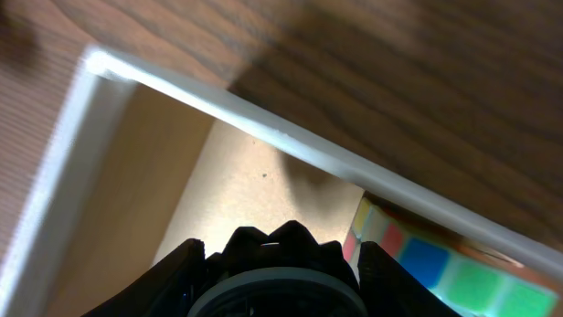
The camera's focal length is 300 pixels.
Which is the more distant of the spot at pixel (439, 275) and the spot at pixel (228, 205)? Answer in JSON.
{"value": "spot at pixel (228, 205)"}
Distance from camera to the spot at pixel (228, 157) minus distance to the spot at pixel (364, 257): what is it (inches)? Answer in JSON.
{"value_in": 2.9}
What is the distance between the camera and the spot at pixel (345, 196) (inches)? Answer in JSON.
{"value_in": 6.2}
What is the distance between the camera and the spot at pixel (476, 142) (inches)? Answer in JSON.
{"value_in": 6.0}
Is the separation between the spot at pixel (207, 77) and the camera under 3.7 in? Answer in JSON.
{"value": false}
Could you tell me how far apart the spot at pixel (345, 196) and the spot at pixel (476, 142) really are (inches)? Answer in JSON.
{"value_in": 2.9}
